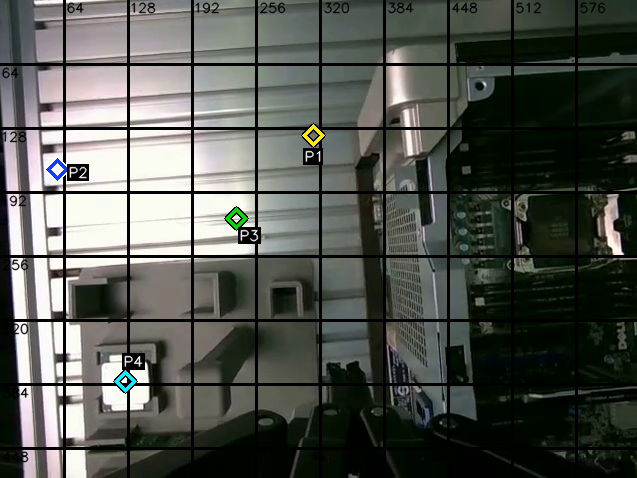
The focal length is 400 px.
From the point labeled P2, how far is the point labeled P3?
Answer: 17.8 centimeters
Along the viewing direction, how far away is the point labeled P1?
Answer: 37.3 centimeters
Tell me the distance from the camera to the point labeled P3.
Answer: 37.2 centimeters
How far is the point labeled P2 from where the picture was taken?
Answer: 37.3 centimeters
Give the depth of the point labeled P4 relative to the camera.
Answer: 34.9 centimeters
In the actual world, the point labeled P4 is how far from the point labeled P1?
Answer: 28.2 centimeters
